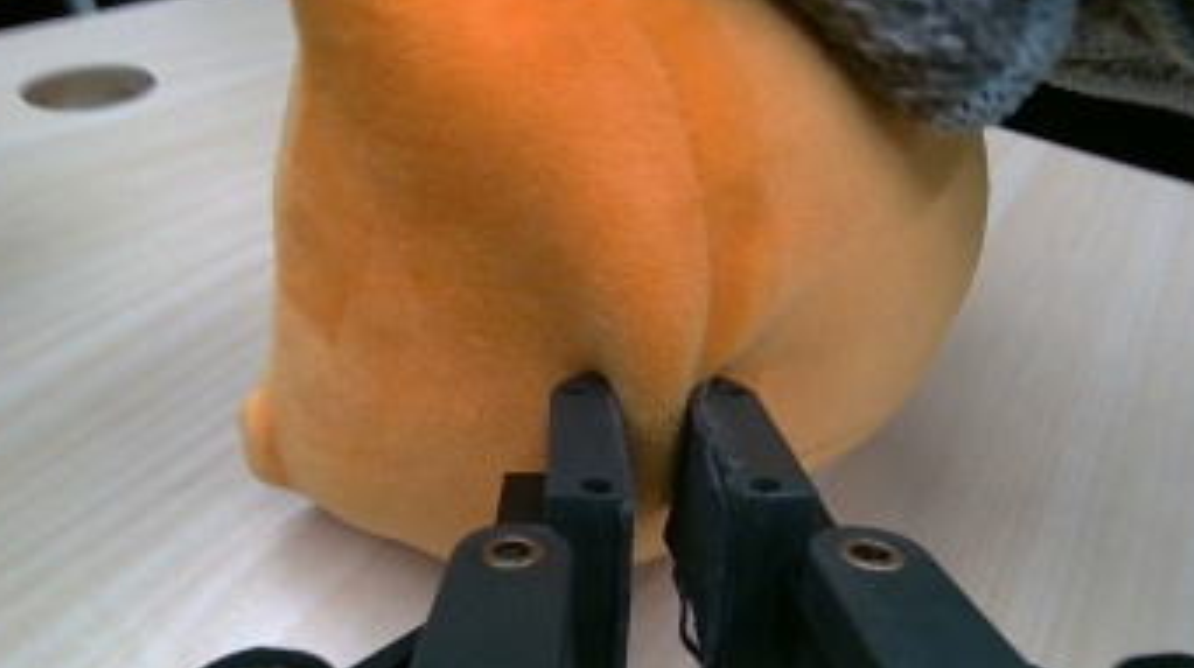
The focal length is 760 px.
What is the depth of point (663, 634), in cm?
14.6
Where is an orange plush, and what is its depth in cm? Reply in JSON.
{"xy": [604, 187], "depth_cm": 10.1}
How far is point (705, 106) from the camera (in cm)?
10.4
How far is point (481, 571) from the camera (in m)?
0.066
